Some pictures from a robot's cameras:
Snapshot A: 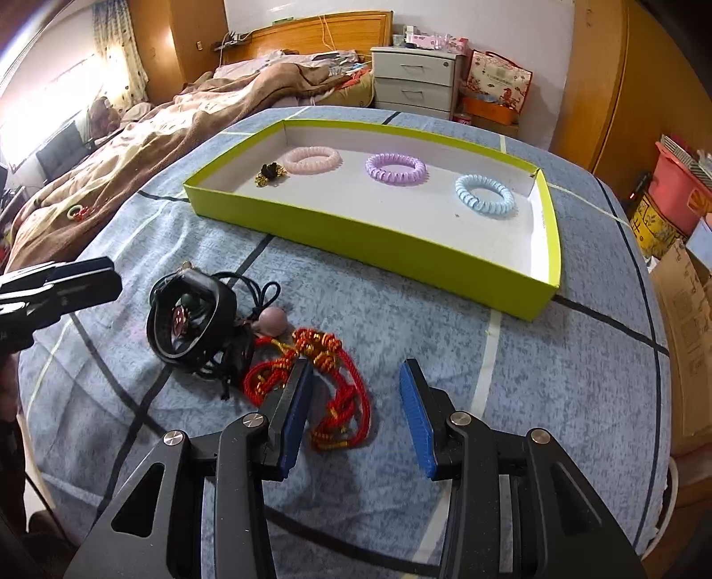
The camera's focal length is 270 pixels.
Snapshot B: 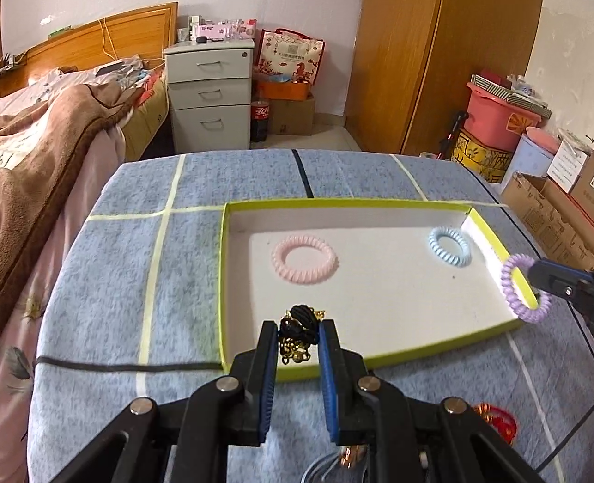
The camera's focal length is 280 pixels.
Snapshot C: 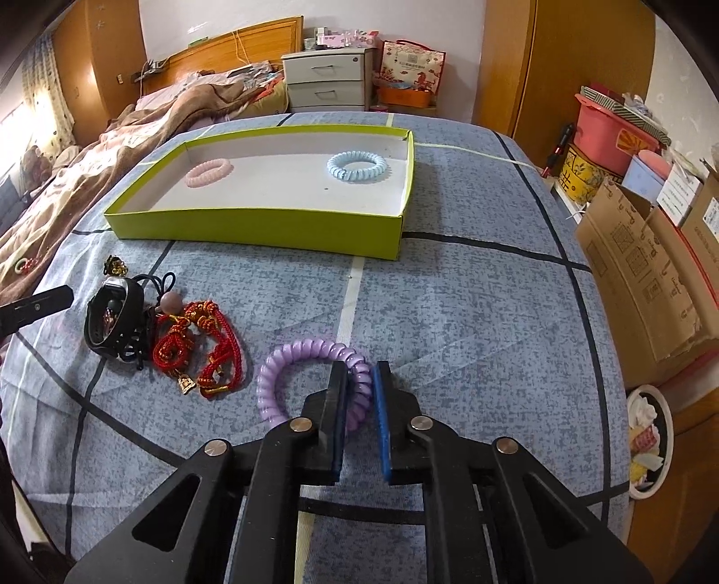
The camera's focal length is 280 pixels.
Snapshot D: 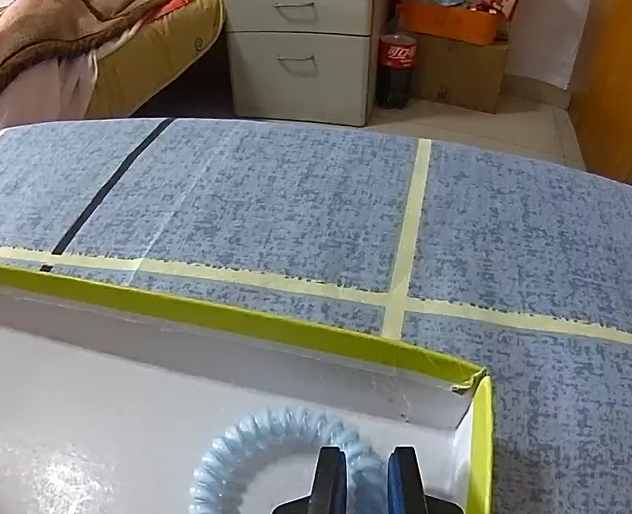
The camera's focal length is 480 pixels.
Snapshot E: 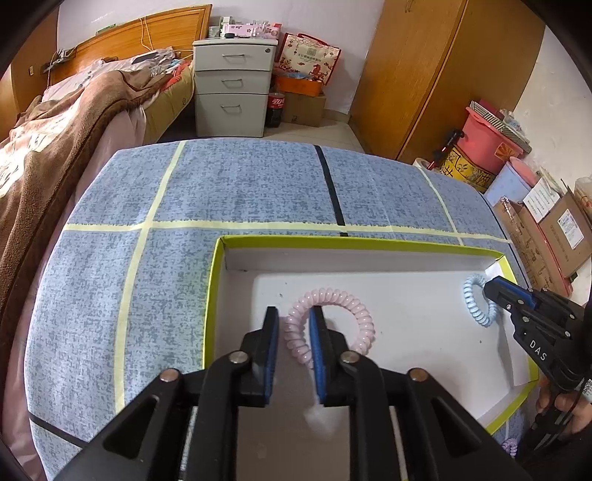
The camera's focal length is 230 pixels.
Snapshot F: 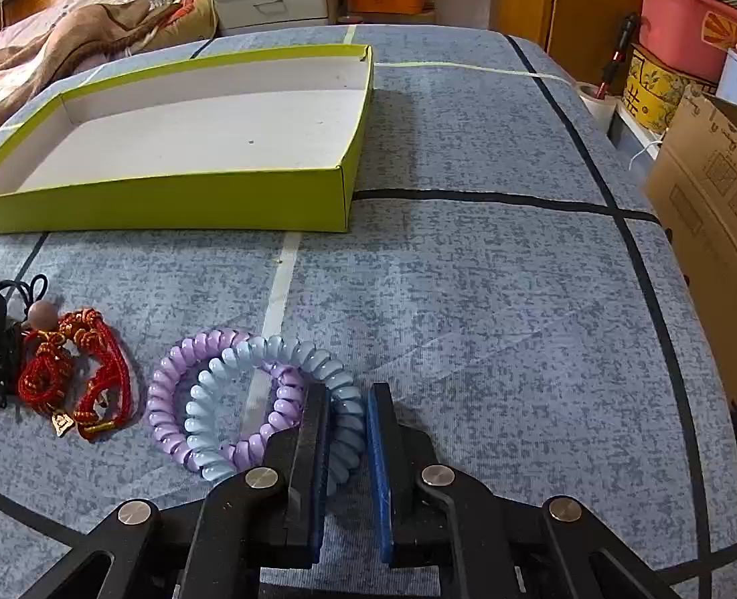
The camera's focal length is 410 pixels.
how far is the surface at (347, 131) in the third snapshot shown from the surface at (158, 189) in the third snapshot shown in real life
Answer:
8.6in
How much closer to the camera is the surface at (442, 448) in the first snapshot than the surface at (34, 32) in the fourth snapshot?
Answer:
22.8in
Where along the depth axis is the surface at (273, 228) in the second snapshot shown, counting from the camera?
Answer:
10.5in
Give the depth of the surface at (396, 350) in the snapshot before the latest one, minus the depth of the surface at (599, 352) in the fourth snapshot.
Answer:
-0.9in
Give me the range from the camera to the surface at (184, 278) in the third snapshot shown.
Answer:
6.3in
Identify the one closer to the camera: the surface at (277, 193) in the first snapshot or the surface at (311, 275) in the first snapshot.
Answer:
the surface at (311, 275) in the first snapshot
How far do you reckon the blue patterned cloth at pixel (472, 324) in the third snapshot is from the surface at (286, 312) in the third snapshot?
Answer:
3.9in
